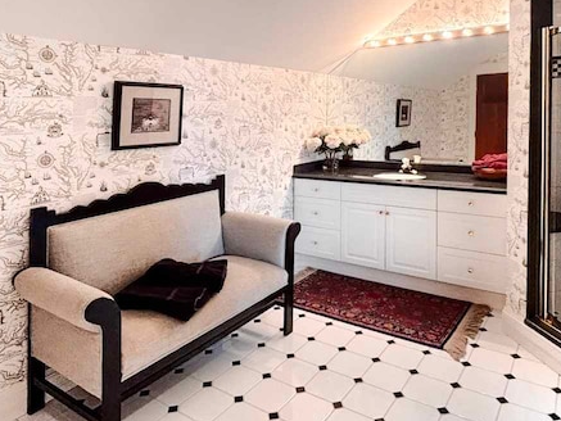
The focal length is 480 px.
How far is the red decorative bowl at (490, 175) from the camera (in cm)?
355.8
